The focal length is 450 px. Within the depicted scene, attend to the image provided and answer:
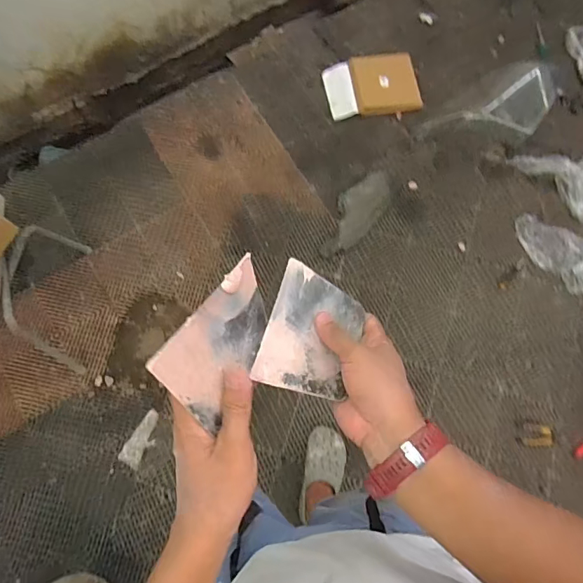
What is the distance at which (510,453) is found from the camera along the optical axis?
1.41 meters

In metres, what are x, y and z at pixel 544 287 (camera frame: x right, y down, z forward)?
(0.865, -0.013, 1.552)

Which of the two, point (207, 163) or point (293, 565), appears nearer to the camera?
point (293, 565)

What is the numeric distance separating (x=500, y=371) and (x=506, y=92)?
1.03 m

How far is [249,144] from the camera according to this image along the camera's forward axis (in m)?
1.69

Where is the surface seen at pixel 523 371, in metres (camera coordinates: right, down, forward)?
(0.754, 0.258, 1.472)

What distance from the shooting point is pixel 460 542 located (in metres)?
0.35

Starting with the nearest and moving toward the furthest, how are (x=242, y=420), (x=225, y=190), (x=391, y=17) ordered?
(x=242, y=420)
(x=225, y=190)
(x=391, y=17)

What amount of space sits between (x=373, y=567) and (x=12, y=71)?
1.77m

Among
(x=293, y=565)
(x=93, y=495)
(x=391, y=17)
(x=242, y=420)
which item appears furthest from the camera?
(x=391, y=17)

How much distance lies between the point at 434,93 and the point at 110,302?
1.43 m

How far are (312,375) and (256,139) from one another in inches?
55.92

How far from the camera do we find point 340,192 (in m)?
1.64

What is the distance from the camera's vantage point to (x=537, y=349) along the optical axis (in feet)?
4.90

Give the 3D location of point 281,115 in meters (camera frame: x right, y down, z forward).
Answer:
(-0.039, -0.669, 1.728)

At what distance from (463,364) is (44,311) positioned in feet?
4.59

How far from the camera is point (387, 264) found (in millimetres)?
1552

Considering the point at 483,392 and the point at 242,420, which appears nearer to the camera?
the point at 242,420

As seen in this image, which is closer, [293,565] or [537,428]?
[293,565]

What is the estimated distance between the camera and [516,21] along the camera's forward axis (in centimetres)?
179.4

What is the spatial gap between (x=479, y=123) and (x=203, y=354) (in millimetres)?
1656

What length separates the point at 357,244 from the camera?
1.55m

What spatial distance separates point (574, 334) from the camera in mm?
1508
